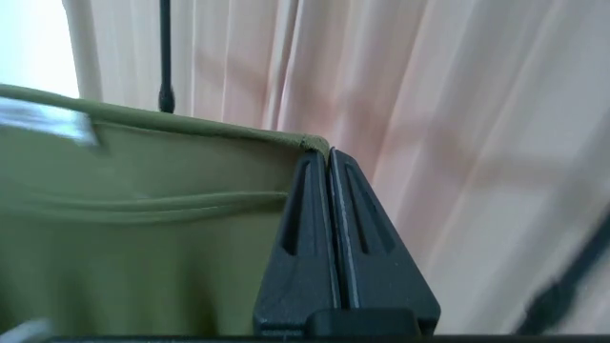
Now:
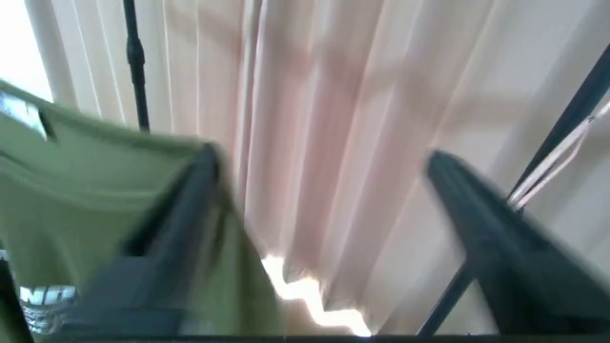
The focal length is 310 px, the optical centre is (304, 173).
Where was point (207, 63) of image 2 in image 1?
[232, 108]
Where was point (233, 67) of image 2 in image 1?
[258, 112]
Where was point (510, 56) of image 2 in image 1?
[544, 119]
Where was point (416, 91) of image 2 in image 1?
[443, 148]
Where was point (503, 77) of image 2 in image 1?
[537, 139]
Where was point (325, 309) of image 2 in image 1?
out of view
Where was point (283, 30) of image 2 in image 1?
[309, 80]
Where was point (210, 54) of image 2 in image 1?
[236, 100]
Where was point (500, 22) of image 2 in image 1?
[534, 85]
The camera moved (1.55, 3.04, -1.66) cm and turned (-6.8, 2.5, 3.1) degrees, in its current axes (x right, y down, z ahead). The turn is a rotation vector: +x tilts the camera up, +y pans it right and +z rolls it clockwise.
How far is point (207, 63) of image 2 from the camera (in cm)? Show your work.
Match in image 1: (232, 108)
Lens distortion: small
Corrected for the turn = (232, 108) rotated by (6.8, -2.5, -3.1) degrees = (210, 72)
Shift in y = 72 - 63 = 9 px, too small to triangulate
Depth by eye ~ 80.0 cm
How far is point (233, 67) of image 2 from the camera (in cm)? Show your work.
Match in image 1: (258, 112)
Lens distortion: small
Corrected for the turn = (258, 112) rotated by (6.8, -2.5, -3.1) degrees = (238, 75)
Shift in y = 75 - 67 = 8 px, too small to triangulate
Depth by eye ~ 81.4 cm
